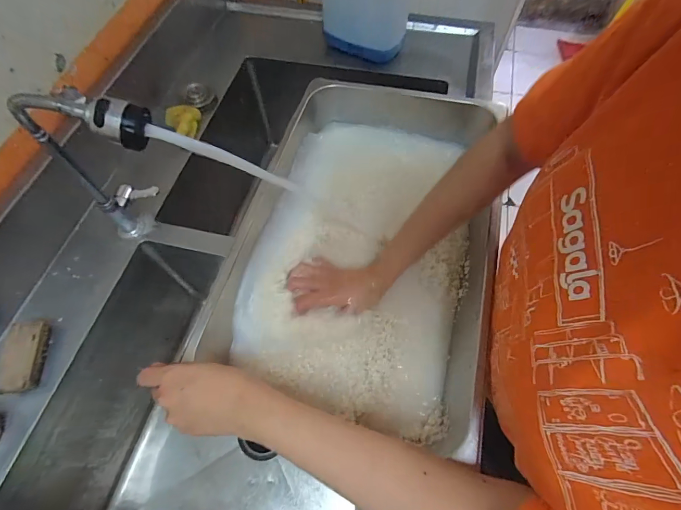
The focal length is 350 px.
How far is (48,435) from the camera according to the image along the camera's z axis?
523 millimetres

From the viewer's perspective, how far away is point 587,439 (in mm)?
198

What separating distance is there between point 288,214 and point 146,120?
0.22 metres

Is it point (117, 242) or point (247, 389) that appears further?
point (117, 242)

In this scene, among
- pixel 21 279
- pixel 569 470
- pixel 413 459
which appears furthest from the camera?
pixel 21 279

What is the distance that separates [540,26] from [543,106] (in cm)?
241.8

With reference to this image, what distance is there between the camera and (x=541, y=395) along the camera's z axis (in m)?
0.23

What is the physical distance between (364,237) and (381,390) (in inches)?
8.97

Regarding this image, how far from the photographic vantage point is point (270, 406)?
0.33 m

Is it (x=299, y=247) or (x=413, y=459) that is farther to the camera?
(x=299, y=247)

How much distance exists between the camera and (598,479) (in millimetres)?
190

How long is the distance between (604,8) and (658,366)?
9.111 ft

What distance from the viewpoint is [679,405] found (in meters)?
0.17

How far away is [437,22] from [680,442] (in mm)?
982

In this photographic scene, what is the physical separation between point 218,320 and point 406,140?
1.402 feet

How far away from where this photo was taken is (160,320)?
0.71 m

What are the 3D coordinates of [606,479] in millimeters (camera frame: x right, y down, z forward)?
(142, 120, 187)

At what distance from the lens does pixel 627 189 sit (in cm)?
21.2

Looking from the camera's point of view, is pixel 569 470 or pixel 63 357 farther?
pixel 63 357

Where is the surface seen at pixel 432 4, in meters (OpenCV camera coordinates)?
(0.302, -0.822, 1.145)

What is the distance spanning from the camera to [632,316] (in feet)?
0.65

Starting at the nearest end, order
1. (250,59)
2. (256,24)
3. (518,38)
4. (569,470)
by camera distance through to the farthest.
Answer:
(569,470) < (250,59) < (256,24) < (518,38)

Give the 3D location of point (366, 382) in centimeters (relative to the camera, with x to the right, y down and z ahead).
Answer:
(3.4, 16.5, 44.9)
